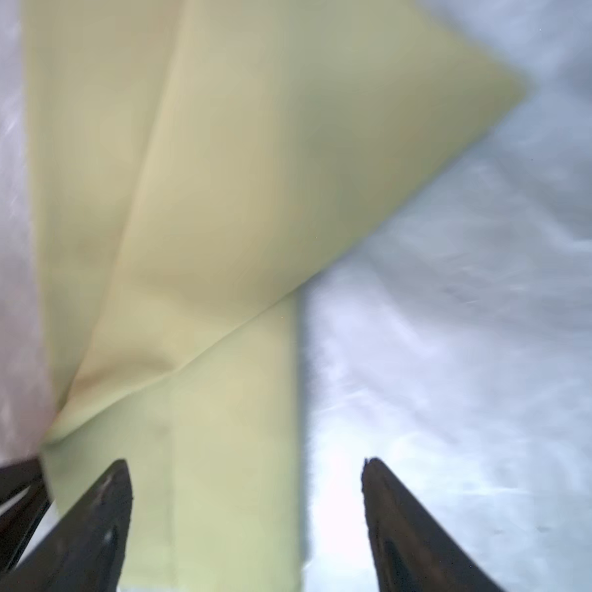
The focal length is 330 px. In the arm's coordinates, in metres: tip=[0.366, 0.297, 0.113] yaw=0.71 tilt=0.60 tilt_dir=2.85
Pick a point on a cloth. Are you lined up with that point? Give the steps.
Cloth: pixel (236, 130)
Spot straight below the gripper: (309, 391)
Gap right in the image ≈ -0.044 m
Gap up in the image ≈ 0.145 m
Image right, in the arm's axes = (cos(yaw), sin(yaw)) = (cos(0.71), sin(0.71)) = (0.758, 0.652)
Image up, in the arm's axes = (-sin(yaw), cos(yaw)) = (-0.652, 0.758)
Move = gap right × image right + gap up × image up = -0.044 × (0.758, 0.652) + 0.145 × (-0.652, 0.758) = (-0.128, 0.081) m
Goal = tip + move = (0.366, 0.297) + (-0.128, 0.081) = (0.238, 0.378) m
Distance to move = √((-0.128)² + 0.081²) = 0.151 m
Lined up (within 0.02 m)? 0.151 ≥ 0.02, so no
